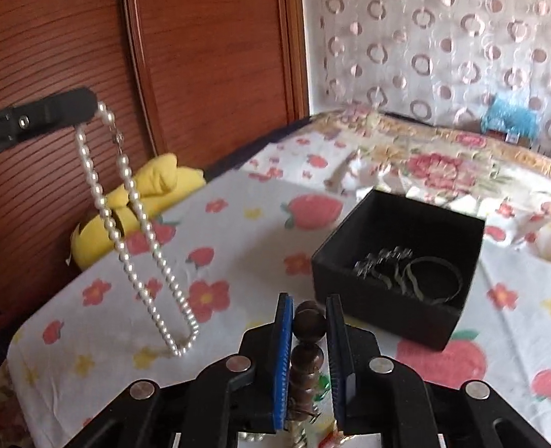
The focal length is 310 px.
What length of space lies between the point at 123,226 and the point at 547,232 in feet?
3.39

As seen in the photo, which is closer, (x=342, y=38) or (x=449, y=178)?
(x=449, y=178)

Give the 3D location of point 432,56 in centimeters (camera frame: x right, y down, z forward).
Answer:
(97.4, -108.4, 160.5)

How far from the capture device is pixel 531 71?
1.23 meters

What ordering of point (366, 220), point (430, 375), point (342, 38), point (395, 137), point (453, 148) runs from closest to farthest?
1. point (430, 375)
2. point (366, 220)
3. point (453, 148)
4. point (395, 137)
5. point (342, 38)

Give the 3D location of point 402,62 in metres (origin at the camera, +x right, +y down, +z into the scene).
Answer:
(0.817, -1.085, 1.759)

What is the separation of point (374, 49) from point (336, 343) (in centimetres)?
222.7

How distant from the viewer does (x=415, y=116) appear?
191.2cm

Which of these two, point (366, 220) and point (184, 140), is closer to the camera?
point (366, 220)

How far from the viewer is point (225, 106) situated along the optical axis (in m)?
1.10

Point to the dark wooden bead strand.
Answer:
(306, 359)

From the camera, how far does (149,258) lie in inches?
14.76

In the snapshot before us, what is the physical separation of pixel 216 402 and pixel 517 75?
2156 millimetres

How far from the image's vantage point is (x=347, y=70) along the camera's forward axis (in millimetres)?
2041

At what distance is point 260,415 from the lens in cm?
6.6

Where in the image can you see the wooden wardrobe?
(58, 11)

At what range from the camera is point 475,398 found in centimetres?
5.6

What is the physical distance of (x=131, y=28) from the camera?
695 mm

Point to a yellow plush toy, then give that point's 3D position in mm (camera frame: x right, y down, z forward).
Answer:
(148, 200), at (-293, -55, 678)

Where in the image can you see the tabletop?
(108,332)

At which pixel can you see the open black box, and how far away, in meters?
(399, 270), 0.283 meters

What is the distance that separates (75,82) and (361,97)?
192.8 centimetres

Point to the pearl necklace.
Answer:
(148, 234)
